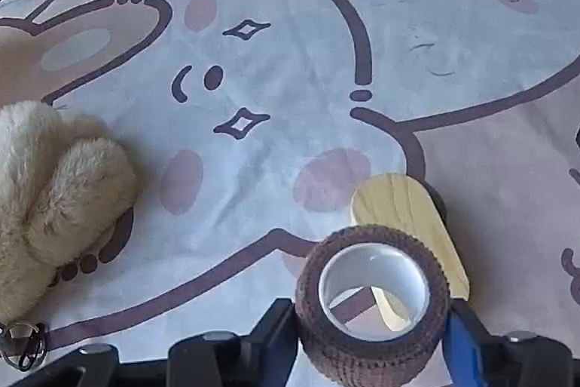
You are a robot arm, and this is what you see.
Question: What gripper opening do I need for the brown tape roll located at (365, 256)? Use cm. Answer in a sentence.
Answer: The span of the brown tape roll located at (365, 256) from edge to edge is 4.0 cm.

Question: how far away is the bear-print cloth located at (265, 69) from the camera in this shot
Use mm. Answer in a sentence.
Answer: The camera sees the bear-print cloth located at (265, 69) at a depth of 399 mm.

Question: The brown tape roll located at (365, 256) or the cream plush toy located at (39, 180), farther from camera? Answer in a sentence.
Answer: Of the brown tape roll located at (365, 256) and the cream plush toy located at (39, 180), the more remote from the camera is the cream plush toy.

